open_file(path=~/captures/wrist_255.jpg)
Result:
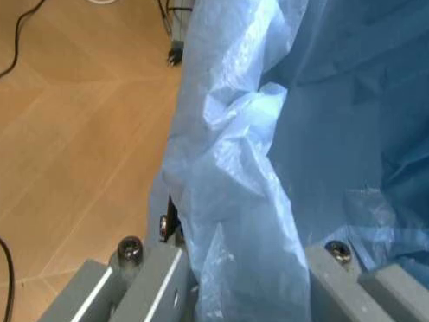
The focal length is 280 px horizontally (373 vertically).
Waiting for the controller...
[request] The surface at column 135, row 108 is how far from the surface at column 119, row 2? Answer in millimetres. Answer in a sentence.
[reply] distance from the surface at column 119, row 2 to the surface at column 135, row 108 is roughly 334 mm
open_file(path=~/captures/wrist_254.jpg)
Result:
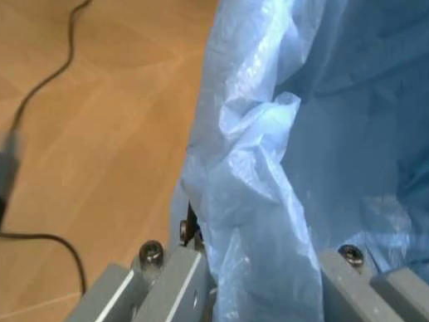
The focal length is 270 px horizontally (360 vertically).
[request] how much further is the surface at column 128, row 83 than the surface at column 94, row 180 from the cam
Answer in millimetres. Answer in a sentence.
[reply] The front-to-back separation from the surface at column 94, row 180 back to the surface at column 128, row 83 is 104 mm.
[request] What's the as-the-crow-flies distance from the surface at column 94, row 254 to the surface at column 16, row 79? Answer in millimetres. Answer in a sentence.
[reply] The actual distance between the surface at column 94, row 254 and the surface at column 16, row 79 is close to 435 mm.
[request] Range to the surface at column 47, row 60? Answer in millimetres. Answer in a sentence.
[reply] The camera sees the surface at column 47, row 60 at a depth of 703 mm.
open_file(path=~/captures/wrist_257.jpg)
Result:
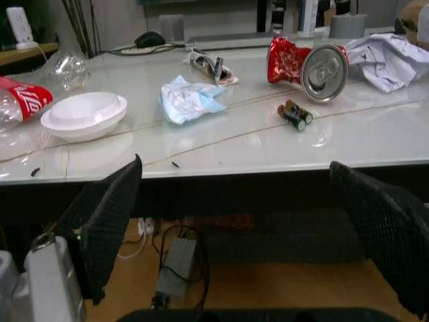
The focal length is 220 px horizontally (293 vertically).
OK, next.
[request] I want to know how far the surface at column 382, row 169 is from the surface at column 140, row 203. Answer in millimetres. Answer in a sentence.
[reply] The actual distance between the surface at column 382, row 169 and the surface at column 140, row 203 is close to 213 mm.
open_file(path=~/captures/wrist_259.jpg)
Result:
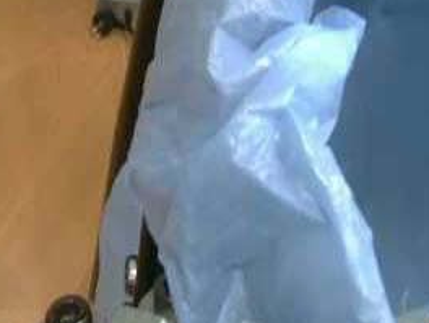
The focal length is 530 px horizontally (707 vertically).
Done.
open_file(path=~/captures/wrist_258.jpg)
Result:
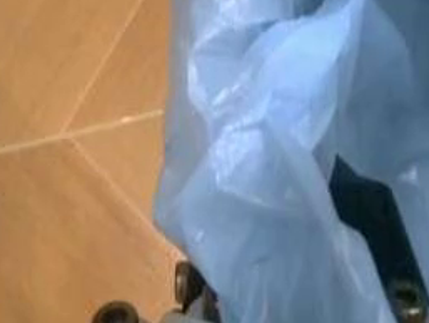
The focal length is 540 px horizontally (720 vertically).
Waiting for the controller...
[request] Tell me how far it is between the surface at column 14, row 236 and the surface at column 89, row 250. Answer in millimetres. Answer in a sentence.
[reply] distance from the surface at column 14, row 236 to the surface at column 89, row 250 is roughly 50 mm
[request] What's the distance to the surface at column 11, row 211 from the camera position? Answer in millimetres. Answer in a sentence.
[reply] In this image, the depth of the surface at column 11, row 211 is roughly 342 mm.
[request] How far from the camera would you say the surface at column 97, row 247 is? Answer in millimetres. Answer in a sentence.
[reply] The z-distance from the camera to the surface at column 97, row 247 is 326 mm.
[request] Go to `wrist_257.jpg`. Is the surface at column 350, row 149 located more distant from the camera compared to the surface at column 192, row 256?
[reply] no
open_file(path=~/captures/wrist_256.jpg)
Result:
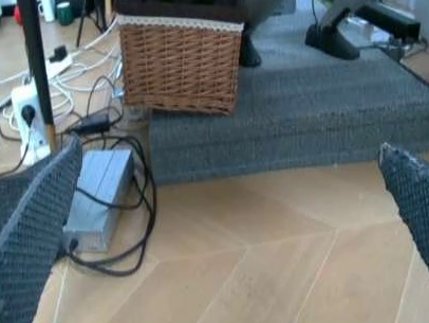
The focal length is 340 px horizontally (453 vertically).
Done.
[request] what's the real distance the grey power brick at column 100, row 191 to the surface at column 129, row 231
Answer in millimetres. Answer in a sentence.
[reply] The surface at column 129, row 231 lies at a distance from the grey power brick at column 100, row 191 of about 105 mm.
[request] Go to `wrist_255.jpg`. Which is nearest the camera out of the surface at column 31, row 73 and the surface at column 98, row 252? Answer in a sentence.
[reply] Between the surface at column 31, row 73 and the surface at column 98, row 252, the one that comes first in depth is the surface at column 98, row 252.
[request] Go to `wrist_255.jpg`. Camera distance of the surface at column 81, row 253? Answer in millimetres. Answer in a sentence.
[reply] From where the picture was taken, the surface at column 81, row 253 is about 595 mm away.
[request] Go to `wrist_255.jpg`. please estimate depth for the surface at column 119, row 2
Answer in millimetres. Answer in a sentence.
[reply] By my estimate, the surface at column 119, row 2 is 910 mm from the camera.
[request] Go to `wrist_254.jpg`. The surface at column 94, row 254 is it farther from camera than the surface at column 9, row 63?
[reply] no
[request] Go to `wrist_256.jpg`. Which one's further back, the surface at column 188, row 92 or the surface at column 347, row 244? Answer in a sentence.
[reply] Between the surface at column 347, row 244 and the surface at column 188, row 92, the one that lies farther from the camera is the surface at column 188, row 92.
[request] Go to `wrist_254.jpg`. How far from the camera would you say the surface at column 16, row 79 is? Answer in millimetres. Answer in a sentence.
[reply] The surface at column 16, row 79 has a depth from the camera of 680 mm.
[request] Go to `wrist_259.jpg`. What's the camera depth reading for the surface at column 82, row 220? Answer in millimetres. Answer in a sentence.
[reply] Looking through the camera, the surface at column 82, row 220 is about 870 mm away.
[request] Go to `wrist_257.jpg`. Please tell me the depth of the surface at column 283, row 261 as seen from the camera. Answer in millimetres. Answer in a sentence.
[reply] The surface at column 283, row 261 lies at roughly 1067 mm from the camera.
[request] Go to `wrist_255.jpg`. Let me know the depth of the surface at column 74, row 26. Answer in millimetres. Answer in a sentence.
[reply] The surface at column 74, row 26 lies at roughly 834 mm from the camera.
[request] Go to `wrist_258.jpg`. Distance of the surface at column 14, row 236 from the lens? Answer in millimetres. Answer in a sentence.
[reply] Measured from the camera, the surface at column 14, row 236 is 339 mm away.
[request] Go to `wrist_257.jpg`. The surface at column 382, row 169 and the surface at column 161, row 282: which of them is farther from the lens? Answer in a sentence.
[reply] Of the surface at column 382, row 169 and the surface at column 161, row 282, the camera is farther from the surface at column 161, row 282.
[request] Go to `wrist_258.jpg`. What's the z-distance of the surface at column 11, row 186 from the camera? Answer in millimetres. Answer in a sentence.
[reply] The z-distance from the camera to the surface at column 11, row 186 is 345 mm.
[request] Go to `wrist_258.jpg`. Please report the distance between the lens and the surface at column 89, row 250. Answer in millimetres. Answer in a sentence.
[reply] By my estimate, the surface at column 89, row 250 is 327 mm from the camera.
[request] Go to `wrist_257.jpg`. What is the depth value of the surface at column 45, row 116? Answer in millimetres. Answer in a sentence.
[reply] Along the camera's viewing axis, the surface at column 45, row 116 is 244 mm out.
